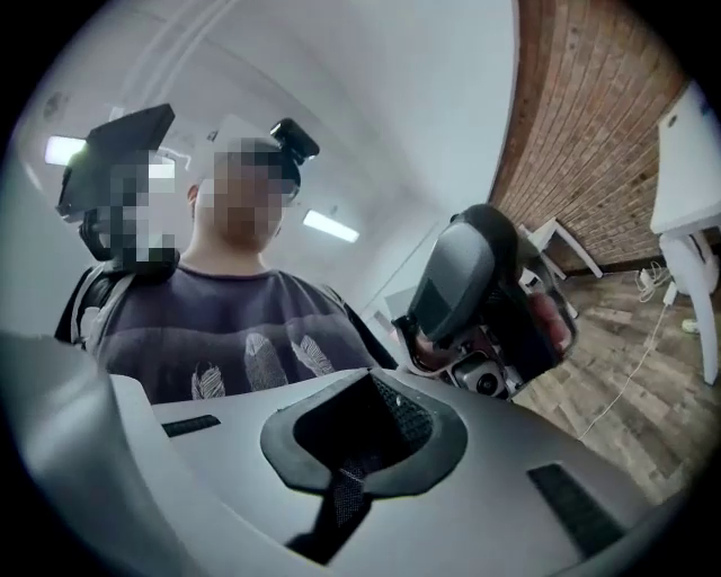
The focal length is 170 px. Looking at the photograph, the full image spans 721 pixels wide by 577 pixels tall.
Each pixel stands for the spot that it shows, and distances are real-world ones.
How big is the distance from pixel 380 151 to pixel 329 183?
3.067ft

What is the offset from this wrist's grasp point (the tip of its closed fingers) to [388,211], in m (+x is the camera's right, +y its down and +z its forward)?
(0.506, -1.777, 3.543)

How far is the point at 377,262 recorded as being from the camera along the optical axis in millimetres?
3850

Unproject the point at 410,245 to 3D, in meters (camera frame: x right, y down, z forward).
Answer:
(0.940, -0.894, 3.472)

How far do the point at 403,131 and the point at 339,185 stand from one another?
4.088 ft

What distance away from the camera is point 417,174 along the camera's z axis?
2321mm

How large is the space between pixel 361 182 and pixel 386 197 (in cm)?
86.8

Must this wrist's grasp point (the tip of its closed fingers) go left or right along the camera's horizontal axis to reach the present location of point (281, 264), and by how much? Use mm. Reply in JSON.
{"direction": "left", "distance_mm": 1650}

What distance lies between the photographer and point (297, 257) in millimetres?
3260

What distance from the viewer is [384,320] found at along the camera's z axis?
3847mm

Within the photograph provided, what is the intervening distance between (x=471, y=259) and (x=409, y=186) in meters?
3.731

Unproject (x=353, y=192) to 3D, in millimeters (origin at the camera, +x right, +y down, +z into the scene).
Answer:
(-216, -1611, 2656)

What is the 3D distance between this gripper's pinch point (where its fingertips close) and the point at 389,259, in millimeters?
3712

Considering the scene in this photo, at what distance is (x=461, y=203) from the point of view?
7.259ft

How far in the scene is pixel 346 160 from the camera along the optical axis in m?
2.076

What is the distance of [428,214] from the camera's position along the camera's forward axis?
324.7 centimetres

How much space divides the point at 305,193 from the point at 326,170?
425mm

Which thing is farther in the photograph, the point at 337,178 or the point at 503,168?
the point at 337,178

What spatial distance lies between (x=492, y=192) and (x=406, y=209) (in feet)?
6.856

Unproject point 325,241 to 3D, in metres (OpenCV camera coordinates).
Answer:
(-0.829, -0.928, 3.337)

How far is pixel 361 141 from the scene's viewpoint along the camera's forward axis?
6.271 feet

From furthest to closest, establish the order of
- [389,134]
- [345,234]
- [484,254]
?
[345,234]
[389,134]
[484,254]

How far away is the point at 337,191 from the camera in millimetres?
2457

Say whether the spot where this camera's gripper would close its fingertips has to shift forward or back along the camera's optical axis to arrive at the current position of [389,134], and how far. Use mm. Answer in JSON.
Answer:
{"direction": "forward", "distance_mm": 1607}

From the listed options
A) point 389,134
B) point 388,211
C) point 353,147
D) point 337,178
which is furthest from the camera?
point 388,211

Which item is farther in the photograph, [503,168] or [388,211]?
[388,211]

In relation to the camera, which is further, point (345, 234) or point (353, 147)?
point (345, 234)
